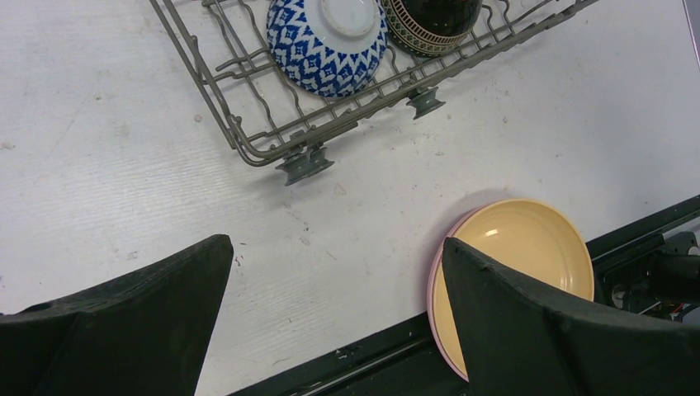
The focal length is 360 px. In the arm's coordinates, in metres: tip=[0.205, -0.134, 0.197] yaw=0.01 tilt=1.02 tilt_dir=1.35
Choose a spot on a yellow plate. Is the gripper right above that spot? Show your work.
Yellow plate: at (516, 230)
Going straight down, the gripper lands at: (272, 238)
Offset right in the image ≈ 0.264 m
Offset up in the image ≈ 0.011 m
Image right, in the arm's axes = (cos(yaw), sin(yaw)) = (cos(0.01), sin(0.01)) = (1.000, 0.010)
Image up, in the arm's axes = (-sin(yaw), cos(yaw)) = (-0.010, 1.000)
Move = offset right × image right + offset up × image up = 0.264 × (1.000, 0.010) + 0.011 × (-0.010, 1.000) = (0.264, 0.014) m
Goal = tip + move = (0.205, -0.134) + (0.264, 0.014) = (0.469, -0.120) m
Distance to move = √(0.264² + 0.014²) = 0.264 m
Lined up (within 0.02 m)? 0.264 ≥ 0.02, so no
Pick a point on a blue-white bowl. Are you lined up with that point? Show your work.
Blue-white bowl: at (327, 33)
Going straight down, the gripper lands at: (272, 238)
Offset right in the image ≈ 0.030 m
Offset up in the image ≈ 0.169 m
Image right, in the arm's axes = (cos(yaw), sin(yaw)) = (cos(0.01), sin(0.01)) = (1.000, 0.010)
Image up, in the arm's axes = (-sin(yaw), cos(yaw)) = (-0.010, 1.000)
Move = offset right × image right + offset up × image up = 0.030 × (1.000, 0.010) + 0.169 × (-0.010, 1.000) = (0.028, 0.169) m
Goal = tip + move = (0.205, -0.134) + (0.028, 0.169) = (0.233, 0.035) m
Distance to move = √(0.028² + 0.169²) = 0.171 m
Lined up (within 0.02 m)? 0.171 ≥ 0.02, so no
